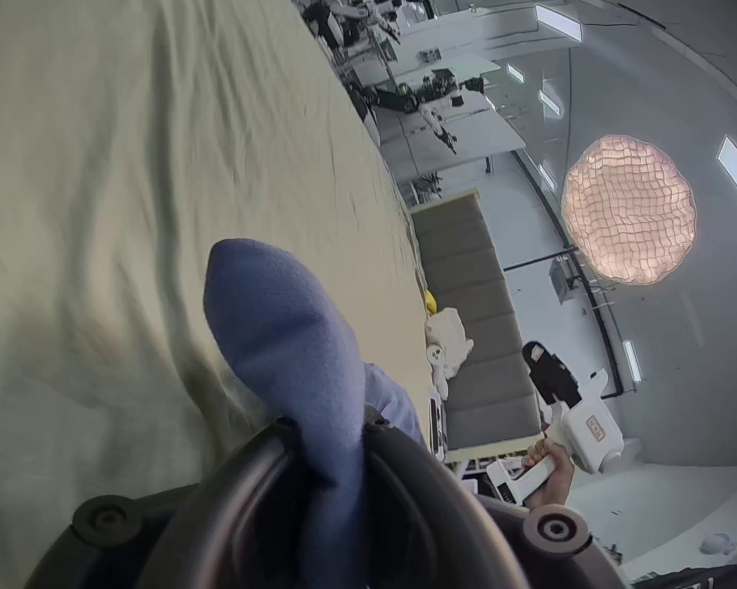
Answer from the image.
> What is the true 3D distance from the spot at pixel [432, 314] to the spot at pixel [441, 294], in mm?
~111 mm
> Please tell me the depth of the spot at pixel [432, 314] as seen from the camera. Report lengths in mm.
1189 mm or so.
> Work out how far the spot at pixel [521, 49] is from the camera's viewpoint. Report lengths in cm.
The depth is 411.6 cm.
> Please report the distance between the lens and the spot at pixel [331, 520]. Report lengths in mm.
I'd say 72 mm.
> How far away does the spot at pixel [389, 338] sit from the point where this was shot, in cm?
56.0 cm, roughly.
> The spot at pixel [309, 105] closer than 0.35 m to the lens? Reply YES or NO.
NO
